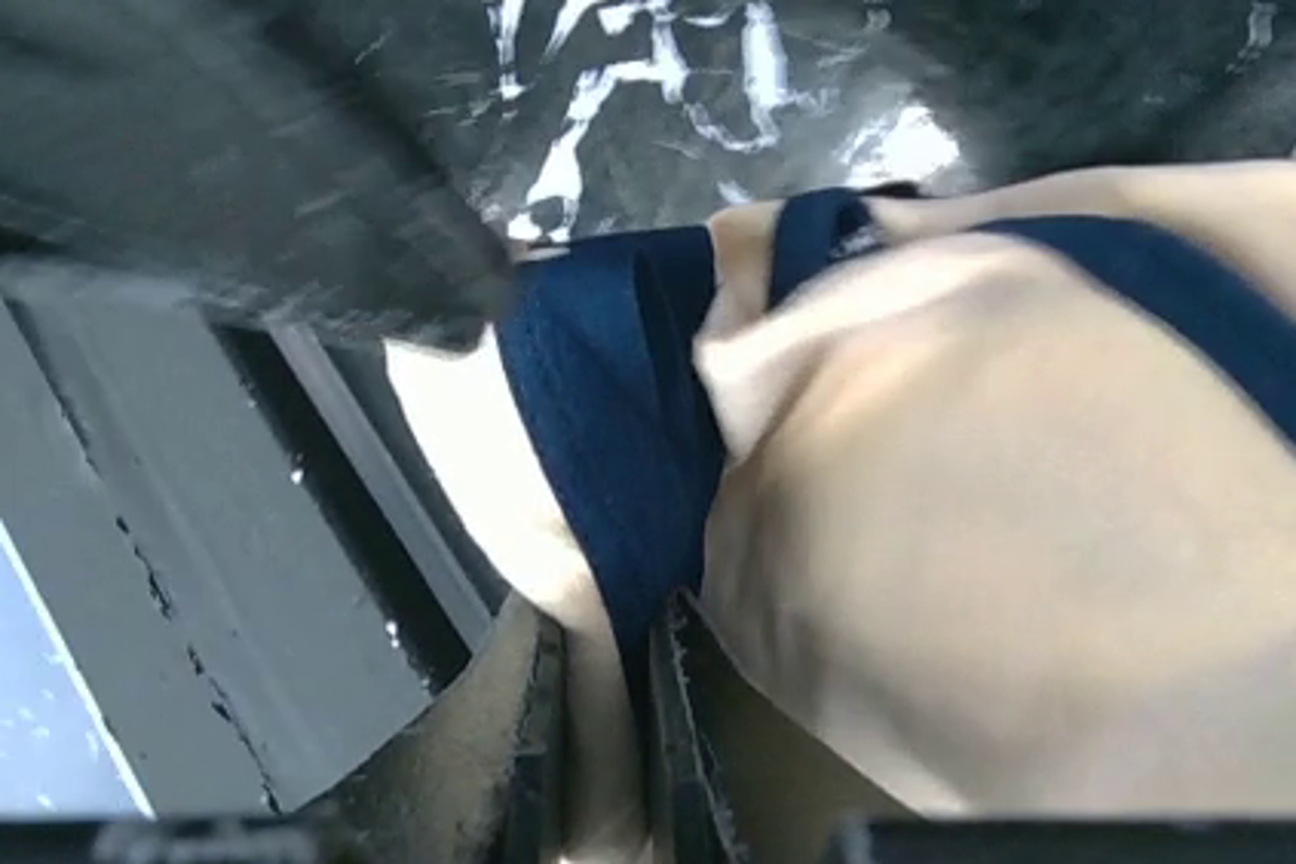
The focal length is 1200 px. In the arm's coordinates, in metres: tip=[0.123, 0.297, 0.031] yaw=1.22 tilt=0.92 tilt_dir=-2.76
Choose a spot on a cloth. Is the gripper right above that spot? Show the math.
Cloth: pixel (1024, 556)
Going straight down, the gripper lands at: (714, 558)
Gap right in the image ≈ 0.046 m
Gap up in the image ≈ 0.013 m
Image right, in the arm's axes = (cos(yaw), sin(yaw)) = (cos(1.22), sin(1.22)) = (0.344, 0.939)
Image up, in the arm's axes = (-sin(yaw), cos(yaw)) = (-0.939, 0.344)
Move = gap right * image right + gap up * image up = 0.046 * (0.344, 0.939) + 0.013 * (-0.939, 0.344) = (0.004, 0.048) m
New position = tip + move = (0.123, 0.297) + (0.004, 0.048) = (0.127, 0.345) m
Distance to move = sqrt(0.004^2 + 0.048^2) = 0.048 m
Lined up (within 0.02 m)? 0.048 >= 0.02, so no
